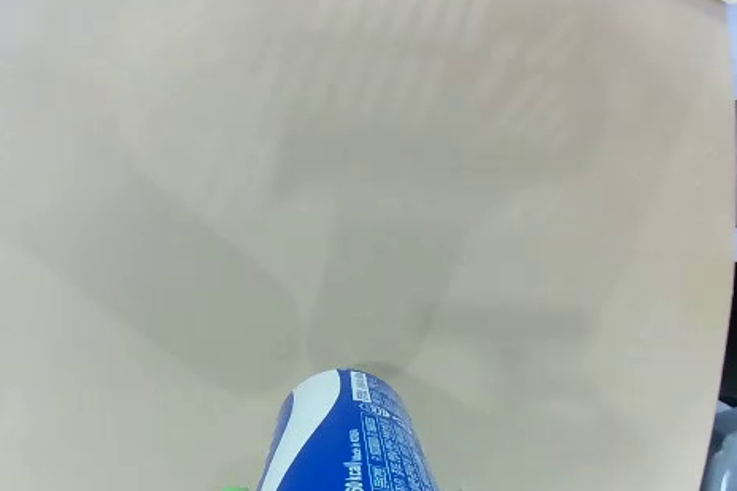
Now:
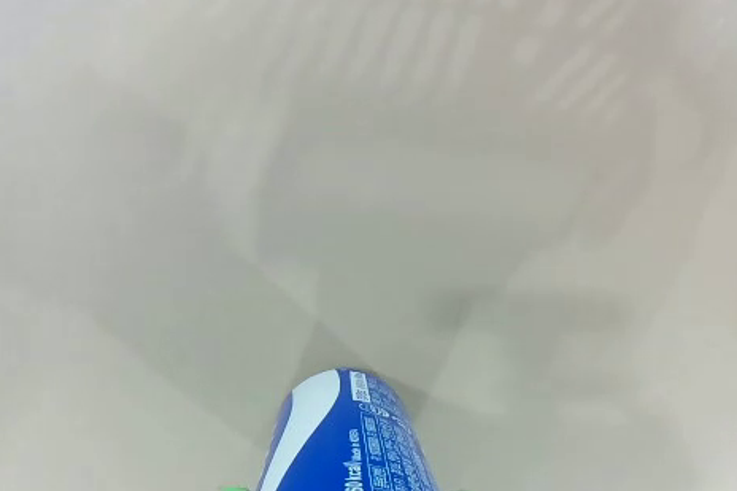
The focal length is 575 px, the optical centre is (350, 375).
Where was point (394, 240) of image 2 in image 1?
[376, 252]
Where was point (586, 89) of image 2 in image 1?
[538, 116]
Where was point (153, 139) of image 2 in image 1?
[168, 168]
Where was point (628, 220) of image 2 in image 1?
[578, 227]
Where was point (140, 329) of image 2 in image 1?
[159, 334]
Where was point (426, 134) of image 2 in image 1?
[400, 160]
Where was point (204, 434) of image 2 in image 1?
[215, 424]
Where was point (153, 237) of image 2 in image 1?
[169, 253]
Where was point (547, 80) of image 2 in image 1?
[503, 109]
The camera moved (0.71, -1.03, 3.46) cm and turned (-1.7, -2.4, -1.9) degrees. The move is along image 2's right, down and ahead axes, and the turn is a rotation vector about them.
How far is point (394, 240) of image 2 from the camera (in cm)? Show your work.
In image 1: (376, 252)
Lens distortion: small
Without the rotation = (376, 252) rotated by (1.7, 2.4, 1.9) degrees = (405, 235)
Parallax in x = 405 - 394 = 11 px
Pixels from centre = 405 - 350 = 55 px
Depth = (focal length * move right - pixels from centre * move ahead) / parallax = (575 * 0.71 - 55 * 3.46) / 11 = (408.25 - 190.3) / 11 = 217.95 / 11 = 19.8 cm
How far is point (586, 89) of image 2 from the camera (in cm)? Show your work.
In image 1: (538, 116)
Lens distortion: too large to triangulate
Depth by eye: about 20.1 cm
